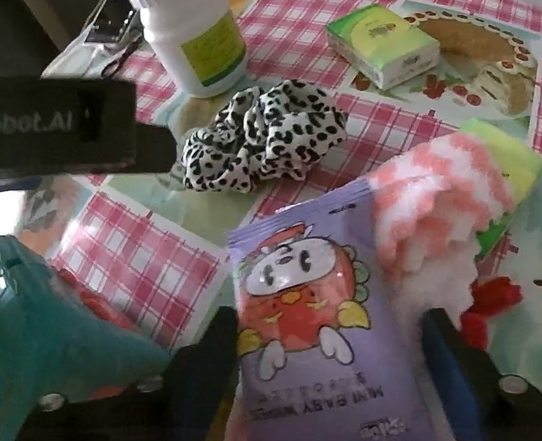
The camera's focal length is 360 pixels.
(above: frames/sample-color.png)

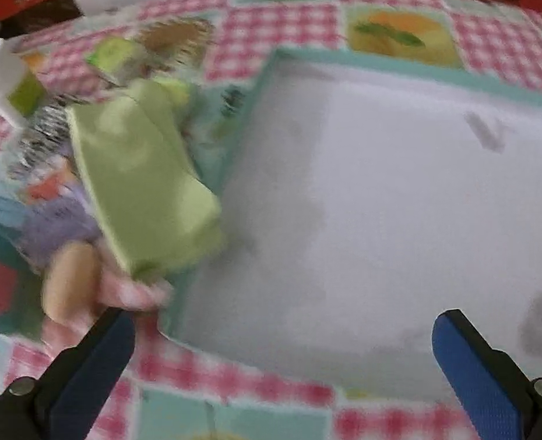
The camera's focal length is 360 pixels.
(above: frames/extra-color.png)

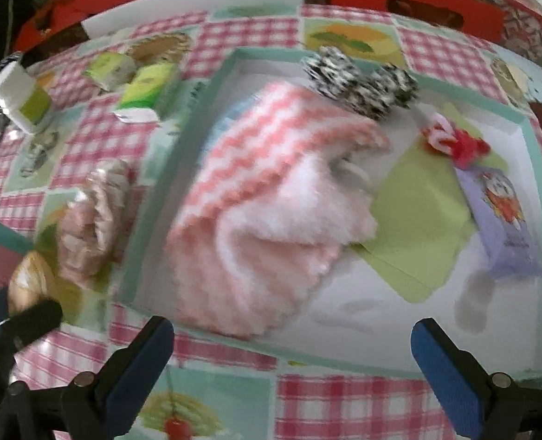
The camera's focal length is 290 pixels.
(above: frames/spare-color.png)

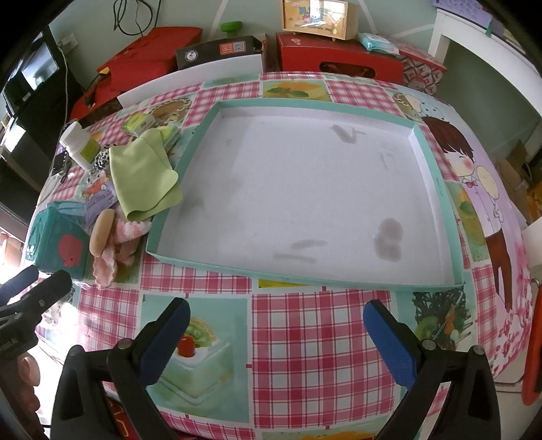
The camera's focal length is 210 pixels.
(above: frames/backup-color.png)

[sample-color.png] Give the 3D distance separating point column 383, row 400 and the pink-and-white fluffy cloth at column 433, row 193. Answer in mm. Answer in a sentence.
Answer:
The distance of point column 383, row 400 from the pink-and-white fluffy cloth at column 433, row 193 is about 72 mm.
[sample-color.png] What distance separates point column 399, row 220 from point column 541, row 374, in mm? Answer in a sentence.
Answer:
Point column 541, row 374 lies at a distance from point column 399, row 220 of about 94 mm.
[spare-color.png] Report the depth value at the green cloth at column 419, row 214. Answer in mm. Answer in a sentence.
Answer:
Looking through the camera, the green cloth at column 419, row 214 is about 174 mm away.
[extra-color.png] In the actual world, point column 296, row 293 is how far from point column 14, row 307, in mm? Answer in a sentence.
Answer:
A string stretched from point column 296, row 293 to point column 14, row 307 would measure 216 mm.
